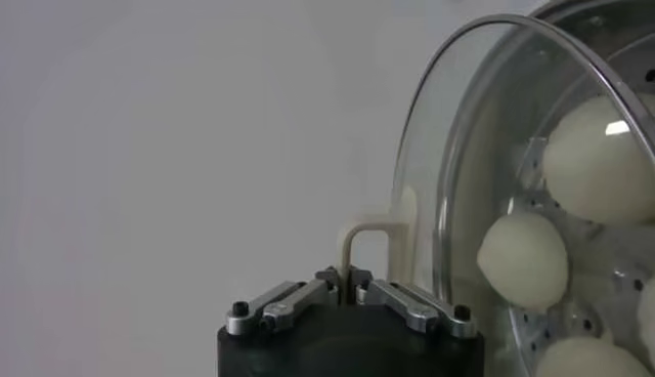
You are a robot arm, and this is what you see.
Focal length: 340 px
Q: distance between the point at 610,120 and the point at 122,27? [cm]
The distance separating the point at 610,120 and the point at 122,27 is roughly 59.5 centimetres.
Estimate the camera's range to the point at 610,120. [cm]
The camera sees the point at 610,120 at a depth of 19.8 centimetres.
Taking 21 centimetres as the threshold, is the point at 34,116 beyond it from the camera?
yes
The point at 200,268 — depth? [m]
Along the camera's viewing axis, the point at 200,268 is 0.514 metres out.
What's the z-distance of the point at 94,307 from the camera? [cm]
The point at 94,307 sits 52.0 centimetres from the camera.
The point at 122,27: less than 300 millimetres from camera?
no
